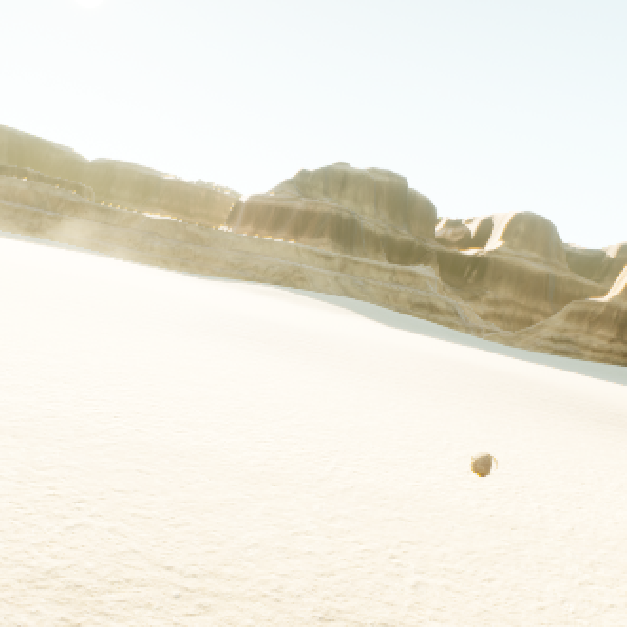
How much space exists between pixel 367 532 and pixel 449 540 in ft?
4.06

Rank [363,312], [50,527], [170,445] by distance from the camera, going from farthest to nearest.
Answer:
1. [363,312]
2. [170,445]
3. [50,527]

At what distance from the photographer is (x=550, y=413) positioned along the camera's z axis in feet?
83.0

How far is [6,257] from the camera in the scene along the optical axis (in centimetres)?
4376

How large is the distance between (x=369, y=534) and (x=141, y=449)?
137 inches

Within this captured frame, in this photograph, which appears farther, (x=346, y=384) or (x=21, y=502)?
(x=346, y=384)

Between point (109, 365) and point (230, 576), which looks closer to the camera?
point (230, 576)

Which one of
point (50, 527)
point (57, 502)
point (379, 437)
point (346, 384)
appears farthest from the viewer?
point (346, 384)

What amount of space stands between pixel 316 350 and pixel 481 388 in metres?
7.53

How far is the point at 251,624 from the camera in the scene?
4.84 meters

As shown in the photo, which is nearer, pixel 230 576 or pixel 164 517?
pixel 230 576

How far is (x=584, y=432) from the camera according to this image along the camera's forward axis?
870 inches

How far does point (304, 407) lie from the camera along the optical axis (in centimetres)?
1465

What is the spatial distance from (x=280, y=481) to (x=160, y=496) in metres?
2.22

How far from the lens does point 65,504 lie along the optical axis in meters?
6.09

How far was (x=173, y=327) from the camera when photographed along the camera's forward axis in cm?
2441

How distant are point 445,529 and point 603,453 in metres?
11.9

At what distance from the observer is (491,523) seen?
9.35 metres

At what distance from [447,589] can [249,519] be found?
2321 mm

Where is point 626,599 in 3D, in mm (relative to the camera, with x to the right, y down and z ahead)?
(3772, 3541, 7727)

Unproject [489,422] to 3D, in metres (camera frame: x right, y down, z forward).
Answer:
(5.18, 3.42, 19.18)

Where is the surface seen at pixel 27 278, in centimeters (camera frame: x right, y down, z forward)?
(-1529, -188, 3107)

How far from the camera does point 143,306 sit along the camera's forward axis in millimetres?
30168
